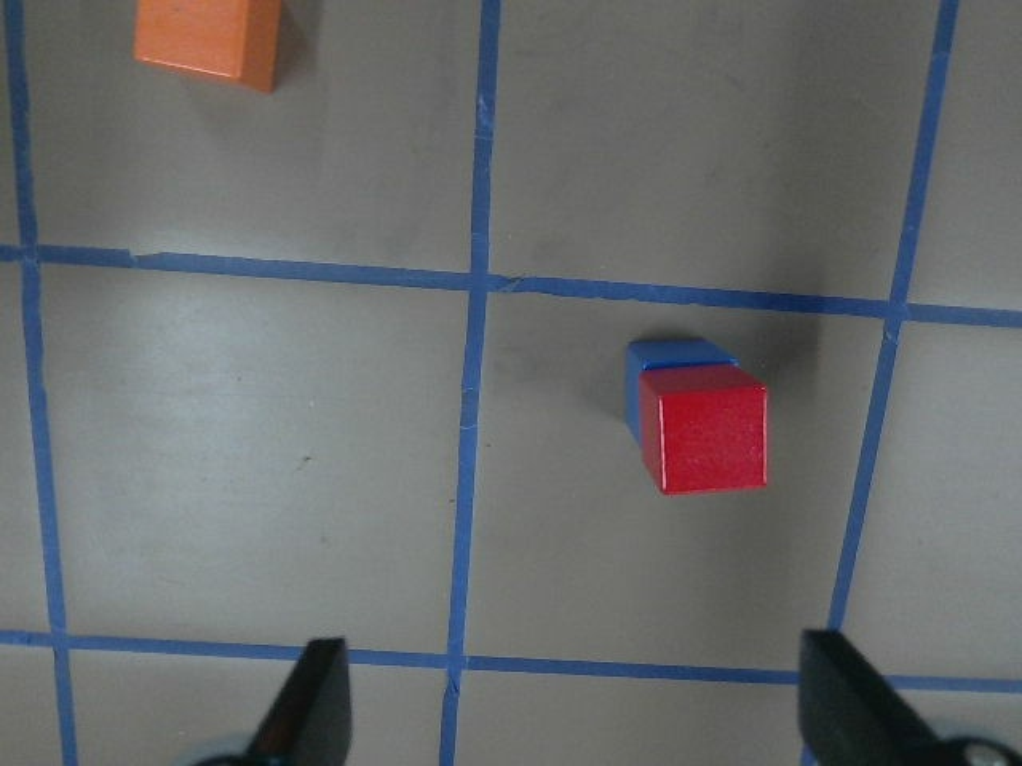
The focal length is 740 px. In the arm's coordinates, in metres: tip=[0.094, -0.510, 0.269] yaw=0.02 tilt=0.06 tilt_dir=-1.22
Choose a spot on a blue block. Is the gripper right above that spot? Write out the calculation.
Blue block: pixel (647, 355)
Spot straight below the gripper: (526, 403)
Gap right in the picture ≈ 0.064 m
Gap up in the picture ≈ 0.032 m
Picture right, in the arm's axes = (cos(yaw), sin(yaw)) = (cos(0.02), sin(0.02)) = (1.000, 0.020)
Picture up, in the arm's axes = (-sin(yaw), cos(yaw)) = (-0.020, 1.000)
Move = gap right * picture right + gap up * picture up = 0.064 * (1.000, 0.020) + 0.032 * (-0.020, 1.000) = (0.063, 0.033) m
New position = tip + move = (0.094, -0.510) + (0.063, 0.033) = (0.157, -0.477) m
Distance to move = sqrt(0.063^2 + 0.033^2) = 0.071 m
Lined up (within 0.02 m)? 0.071 >= 0.02, so no
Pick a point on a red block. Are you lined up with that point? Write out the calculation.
Red block: pixel (705, 414)
Spot straight below the gripper: (526, 403)
Gap right in the picture ≈ 0.078 m
Gap up in the picture ≈ 0.012 m
Picture right, in the arm's axes = (cos(yaw), sin(yaw)) = (cos(0.02), sin(0.02)) = (1.000, 0.020)
Picture up, in the arm's axes = (-sin(yaw), cos(yaw)) = (-0.020, 1.000)
Move = gap right * picture right + gap up * picture up = 0.078 * (1.000, 0.020) + 0.012 * (-0.020, 1.000) = (0.078, 0.014) m
New position = tip + move = (0.094, -0.510) + (0.078, 0.014) = (0.172, -0.496) m
Distance to move = sqrt(0.078^2 + 0.014^2) = 0.079 m
Lined up (within 0.02 m)? 0.079 >= 0.02, so no
